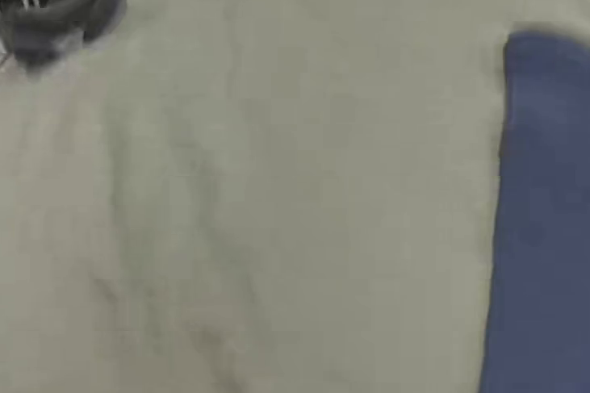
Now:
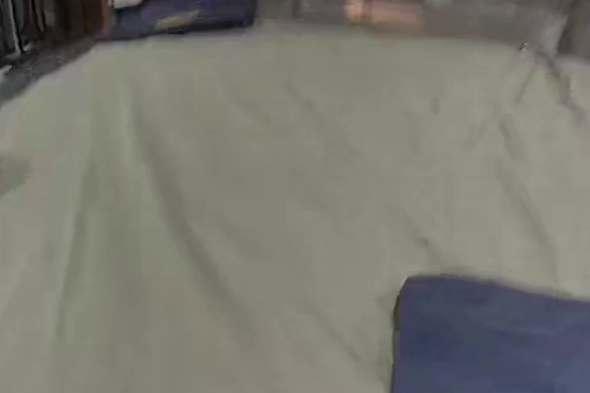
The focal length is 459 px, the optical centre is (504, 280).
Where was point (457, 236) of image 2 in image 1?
[549, 23]
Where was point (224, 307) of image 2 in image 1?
[372, 54]
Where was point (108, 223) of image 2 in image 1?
[253, 22]
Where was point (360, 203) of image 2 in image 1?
[469, 3]
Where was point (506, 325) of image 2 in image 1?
out of view
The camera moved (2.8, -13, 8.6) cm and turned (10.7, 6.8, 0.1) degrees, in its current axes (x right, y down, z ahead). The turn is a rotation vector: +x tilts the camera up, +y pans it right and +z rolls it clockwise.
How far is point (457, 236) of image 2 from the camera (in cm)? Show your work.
In image 1: (549, 23)
Lens distortion: too large to triangulate
Depth ≈ 33.5 cm
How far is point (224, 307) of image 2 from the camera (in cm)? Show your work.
In image 1: (372, 54)
Lens distortion: too large to triangulate
Depth ≈ 24.6 cm
